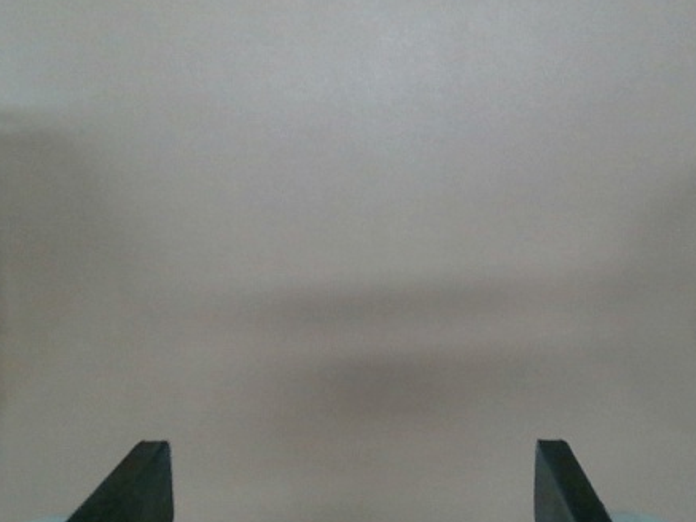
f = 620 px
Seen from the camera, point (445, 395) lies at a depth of 57.8 centimeters.
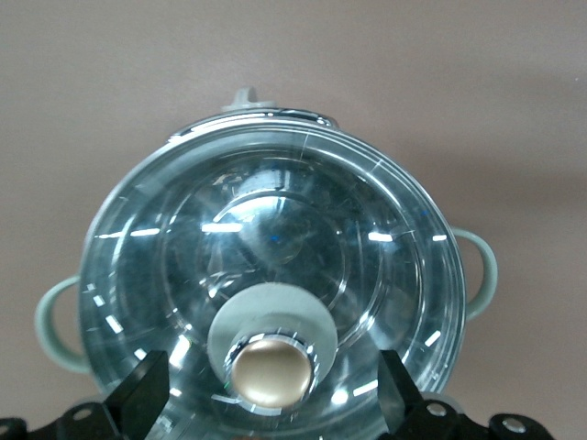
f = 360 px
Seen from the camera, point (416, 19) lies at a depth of 32.1 centimeters.
